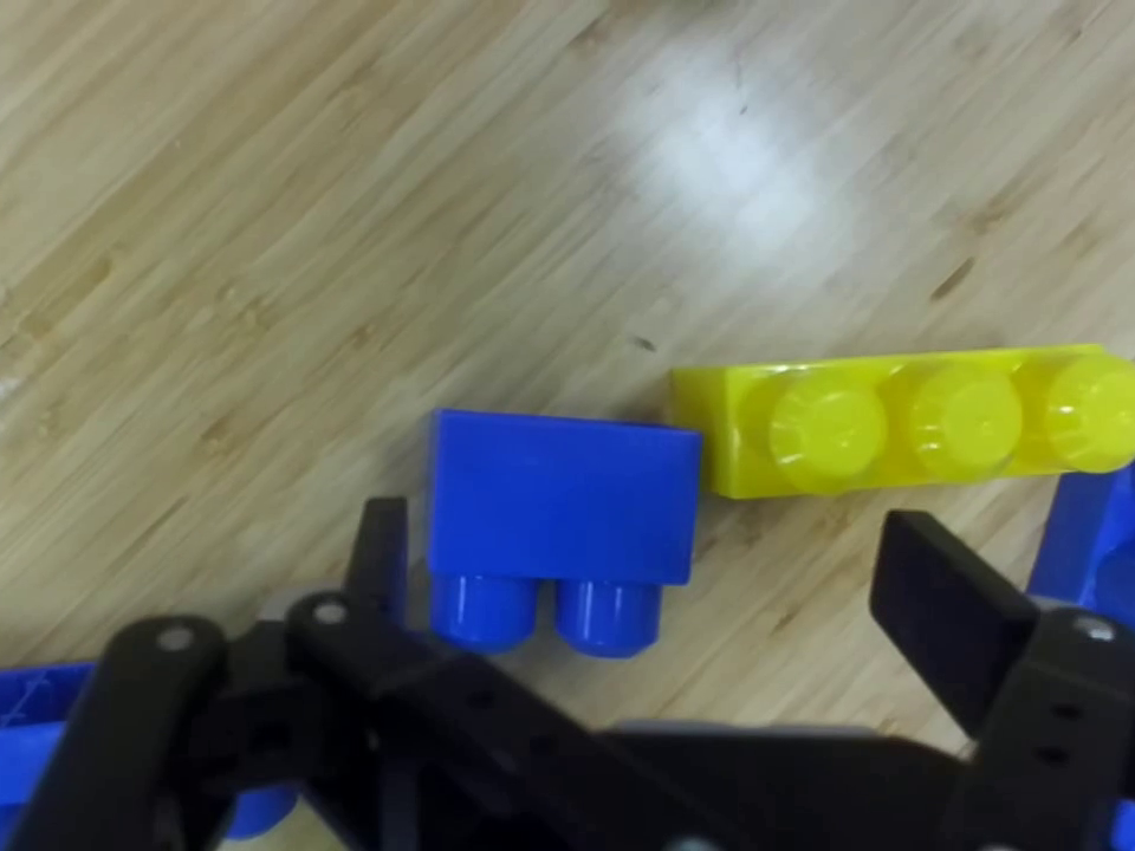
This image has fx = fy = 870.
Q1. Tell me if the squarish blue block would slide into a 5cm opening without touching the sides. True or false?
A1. False

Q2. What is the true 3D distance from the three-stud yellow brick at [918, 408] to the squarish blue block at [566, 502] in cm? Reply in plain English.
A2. About 8.0cm.

